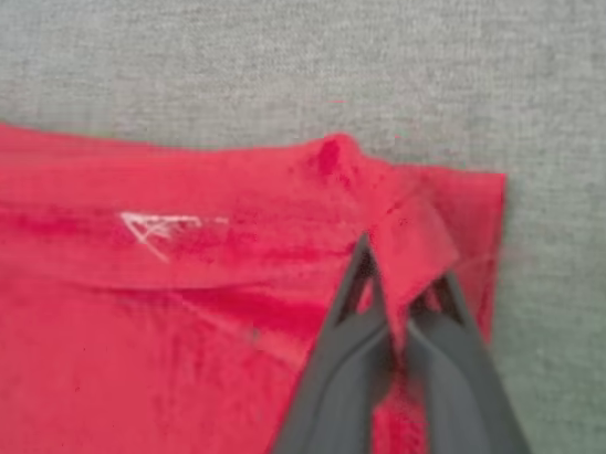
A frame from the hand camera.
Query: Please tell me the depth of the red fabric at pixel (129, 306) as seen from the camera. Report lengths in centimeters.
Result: 14.2 centimeters
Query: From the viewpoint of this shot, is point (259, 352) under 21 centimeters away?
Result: Yes
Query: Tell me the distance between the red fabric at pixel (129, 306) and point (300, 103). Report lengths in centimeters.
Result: 6.6 centimeters
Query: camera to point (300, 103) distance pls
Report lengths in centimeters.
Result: 13.6 centimeters
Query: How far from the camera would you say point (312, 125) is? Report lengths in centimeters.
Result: 13.3 centimeters
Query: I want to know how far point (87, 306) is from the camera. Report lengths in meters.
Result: 0.147 meters
